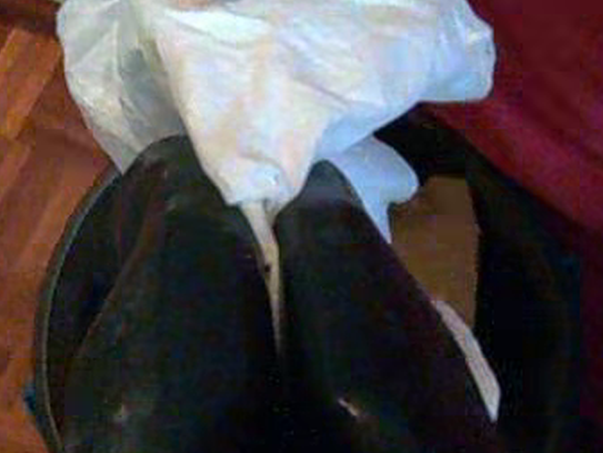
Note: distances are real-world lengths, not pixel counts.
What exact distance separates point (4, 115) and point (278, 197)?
29.89 inches

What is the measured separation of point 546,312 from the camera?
0.40 metres

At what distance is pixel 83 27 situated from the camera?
0.11 meters

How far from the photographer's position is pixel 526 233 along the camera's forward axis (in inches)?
15.65

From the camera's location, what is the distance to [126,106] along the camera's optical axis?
0.10 m

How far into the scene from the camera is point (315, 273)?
6.2cm

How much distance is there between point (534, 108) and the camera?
1.024 feet

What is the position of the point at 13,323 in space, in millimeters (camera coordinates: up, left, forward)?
(-94, 280, 685)

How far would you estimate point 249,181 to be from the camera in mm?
69

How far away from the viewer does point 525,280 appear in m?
0.41

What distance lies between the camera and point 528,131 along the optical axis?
331 mm

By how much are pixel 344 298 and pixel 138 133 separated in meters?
0.05

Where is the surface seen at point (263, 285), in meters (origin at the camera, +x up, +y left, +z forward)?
(-0.005, 0.003, 0.063)

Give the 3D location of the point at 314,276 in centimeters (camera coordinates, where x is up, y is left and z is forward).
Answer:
(-0.4, -0.1, 6.2)
